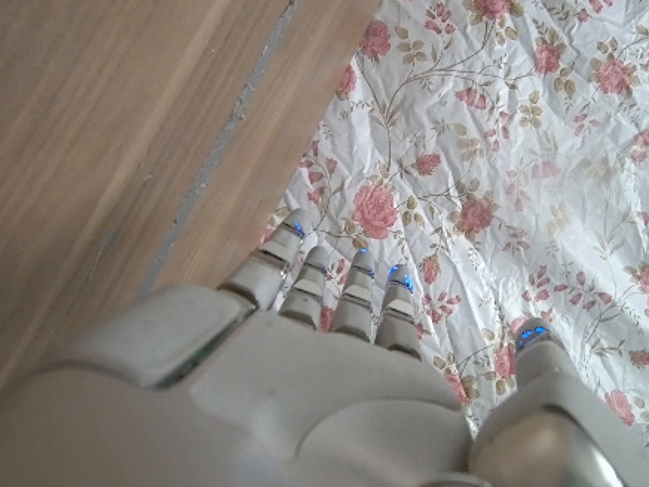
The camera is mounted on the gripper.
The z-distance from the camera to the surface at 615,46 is 505mm.
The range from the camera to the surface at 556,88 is 523mm.
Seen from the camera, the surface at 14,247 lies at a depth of 172mm.
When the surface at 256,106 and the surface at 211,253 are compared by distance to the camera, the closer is the surface at 256,106.
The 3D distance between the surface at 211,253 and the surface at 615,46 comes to 704mm.
